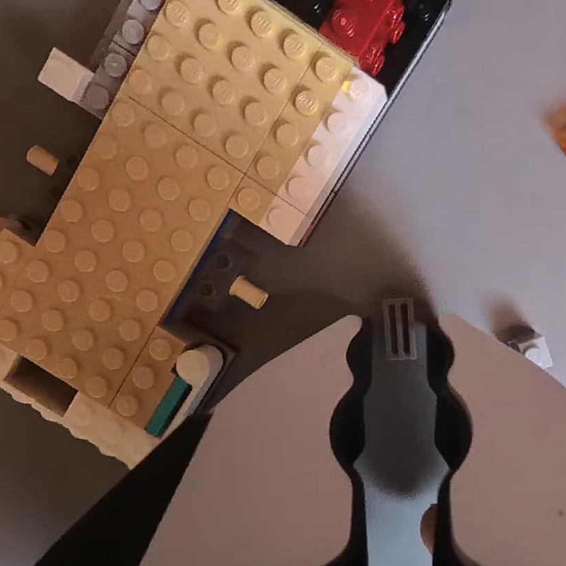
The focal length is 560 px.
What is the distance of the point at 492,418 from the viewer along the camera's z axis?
0.284 feet

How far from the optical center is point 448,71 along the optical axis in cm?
14.0

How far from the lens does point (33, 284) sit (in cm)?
14.6

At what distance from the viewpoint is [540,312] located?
136mm

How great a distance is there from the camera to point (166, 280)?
0.447 feet

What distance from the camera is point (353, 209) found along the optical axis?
0.482 feet

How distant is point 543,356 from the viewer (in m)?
0.127
